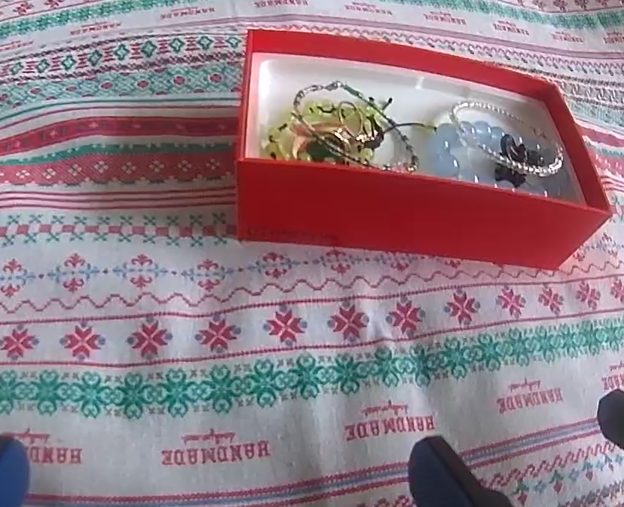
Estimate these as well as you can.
What's the camera depth reading for pixel (120,91)?

249 mm.

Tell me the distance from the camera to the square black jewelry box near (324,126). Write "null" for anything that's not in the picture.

null

does the camera sit more than 100 mm from the red box near (409,213)
Reply YES or NO. Write "null" for anything that's not in the picture.

YES.

How far is the patterned bedspread near (85,262) from pixel (191,248)? Write "null" for anything that's not in the picture.

50 mm.

